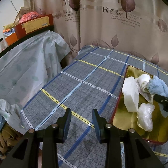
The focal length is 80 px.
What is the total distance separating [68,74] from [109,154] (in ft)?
0.96

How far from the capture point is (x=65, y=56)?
0.79 metres

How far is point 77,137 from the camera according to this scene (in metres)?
0.15

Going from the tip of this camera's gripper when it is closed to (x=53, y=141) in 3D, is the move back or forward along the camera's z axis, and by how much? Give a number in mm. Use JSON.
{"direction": "back", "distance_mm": 77}

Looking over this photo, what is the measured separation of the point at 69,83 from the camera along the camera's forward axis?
0.885ft

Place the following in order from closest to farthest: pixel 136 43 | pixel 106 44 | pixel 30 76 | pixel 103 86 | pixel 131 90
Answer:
pixel 131 90 < pixel 103 86 < pixel 136 43 < pixel 106 44 < pixel 30 76

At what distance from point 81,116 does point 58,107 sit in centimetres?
7.2

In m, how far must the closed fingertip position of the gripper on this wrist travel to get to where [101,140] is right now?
0.07

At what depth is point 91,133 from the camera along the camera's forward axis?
0.15m

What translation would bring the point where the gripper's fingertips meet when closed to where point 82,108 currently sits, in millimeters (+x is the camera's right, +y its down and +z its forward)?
(0, 21, 76)

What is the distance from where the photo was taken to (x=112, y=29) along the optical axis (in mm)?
377

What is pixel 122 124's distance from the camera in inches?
6.40

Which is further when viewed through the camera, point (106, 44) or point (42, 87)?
point (106, 44)

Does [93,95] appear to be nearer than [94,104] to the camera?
No

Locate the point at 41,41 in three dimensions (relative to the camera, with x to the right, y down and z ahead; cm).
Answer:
(-34.6, -35.9, 52.8)

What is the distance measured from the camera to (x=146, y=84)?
0.19 metres

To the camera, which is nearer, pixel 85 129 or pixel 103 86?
pixel 85 129

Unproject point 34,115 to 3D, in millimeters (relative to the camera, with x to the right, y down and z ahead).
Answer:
(-146, 90, 187)

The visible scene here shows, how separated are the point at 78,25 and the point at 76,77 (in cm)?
35.0

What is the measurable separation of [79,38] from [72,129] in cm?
49.6

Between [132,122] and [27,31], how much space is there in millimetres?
781

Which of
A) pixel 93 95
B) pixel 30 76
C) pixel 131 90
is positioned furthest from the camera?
pixel 30 76

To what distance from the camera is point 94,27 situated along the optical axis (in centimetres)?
40.9

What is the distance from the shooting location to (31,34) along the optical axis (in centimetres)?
43.0

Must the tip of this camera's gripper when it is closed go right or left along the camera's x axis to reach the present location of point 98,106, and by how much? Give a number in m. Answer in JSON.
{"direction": "right", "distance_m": 0.044}

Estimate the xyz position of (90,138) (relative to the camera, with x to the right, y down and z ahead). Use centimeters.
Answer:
(1.6, 12.0, 14.6)

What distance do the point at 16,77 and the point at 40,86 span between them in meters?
0.23
